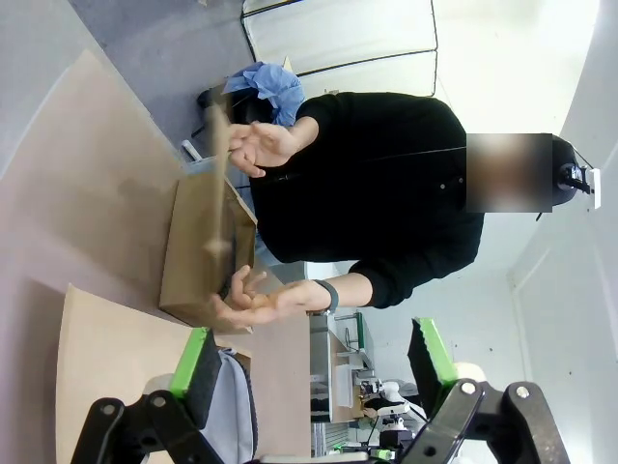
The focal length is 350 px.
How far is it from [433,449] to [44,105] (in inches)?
17.96

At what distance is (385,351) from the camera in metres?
3.498

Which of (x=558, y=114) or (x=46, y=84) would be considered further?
(x=558, y=114)

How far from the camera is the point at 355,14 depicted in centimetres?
258.4

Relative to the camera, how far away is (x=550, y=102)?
97.29 inches

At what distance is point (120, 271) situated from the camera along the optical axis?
1.364ft

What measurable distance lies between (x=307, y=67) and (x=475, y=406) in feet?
11.258

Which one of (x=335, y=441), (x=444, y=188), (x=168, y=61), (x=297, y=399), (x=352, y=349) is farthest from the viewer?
(x=352, y=349)

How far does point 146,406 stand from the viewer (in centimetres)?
8.6

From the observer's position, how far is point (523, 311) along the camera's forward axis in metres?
3.057

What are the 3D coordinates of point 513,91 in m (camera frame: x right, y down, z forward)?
(1.804, -1.287, 2.540)

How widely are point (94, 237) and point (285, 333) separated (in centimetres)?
74.9

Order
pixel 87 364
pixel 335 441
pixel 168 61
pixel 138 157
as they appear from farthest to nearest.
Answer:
pixel 335 441 > pixel 168 61 > pixel 138 157 > pixel 87 364

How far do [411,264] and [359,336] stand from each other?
167.0 cm

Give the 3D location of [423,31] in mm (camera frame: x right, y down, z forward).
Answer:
(984, -1768, 2542)

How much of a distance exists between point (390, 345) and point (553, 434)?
369.5 centimetres

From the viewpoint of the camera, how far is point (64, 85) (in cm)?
32.9

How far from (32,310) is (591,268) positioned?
2877 mm

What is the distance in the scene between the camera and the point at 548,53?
7.047 feet

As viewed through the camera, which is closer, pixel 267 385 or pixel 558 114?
pixel 267 385

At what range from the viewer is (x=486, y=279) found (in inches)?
136.61

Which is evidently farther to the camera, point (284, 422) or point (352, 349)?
point (352, 349)

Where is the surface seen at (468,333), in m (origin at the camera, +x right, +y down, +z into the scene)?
(1.639, 0.992, 3.248)
